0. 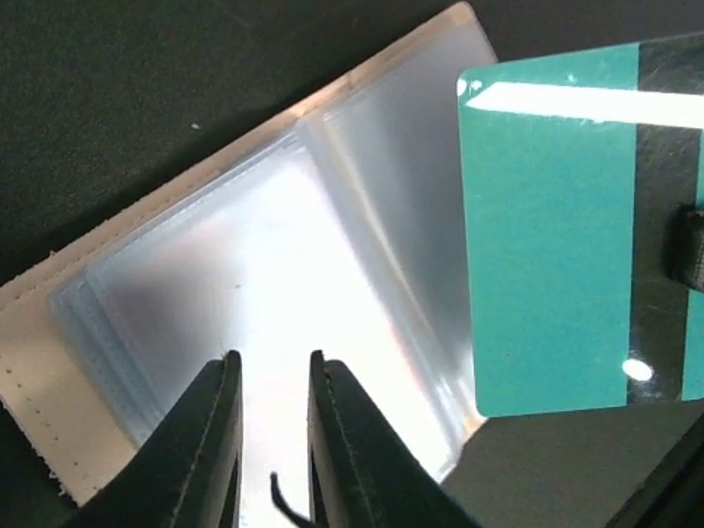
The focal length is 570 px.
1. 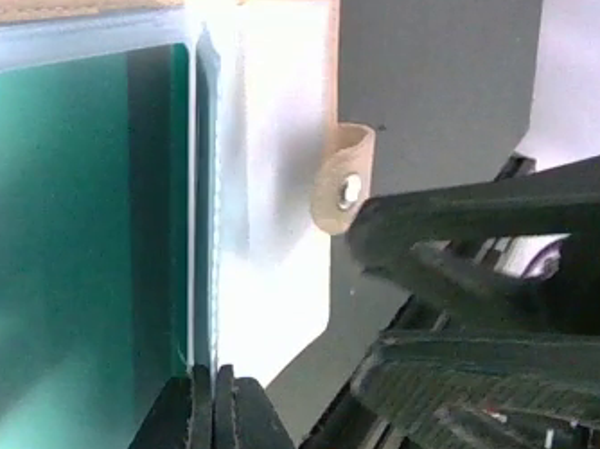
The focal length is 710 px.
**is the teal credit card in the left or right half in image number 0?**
right

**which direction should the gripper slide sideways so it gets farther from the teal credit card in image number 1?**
right

